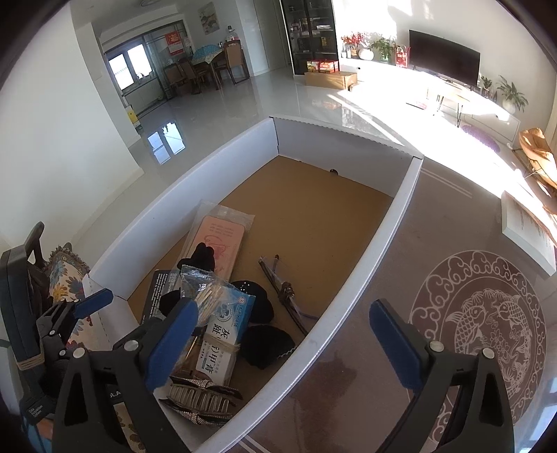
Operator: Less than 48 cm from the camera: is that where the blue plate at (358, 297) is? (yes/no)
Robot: I can't find the blue plate in this picture.
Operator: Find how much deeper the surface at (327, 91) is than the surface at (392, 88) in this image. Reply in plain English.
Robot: Taking the surface at (392, 88) as the reference, the surface at (327, 91) is farther away by 44 cm.
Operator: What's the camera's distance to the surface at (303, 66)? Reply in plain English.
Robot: The surface at (303, 66) lies at roughly 277 cm from the camera.
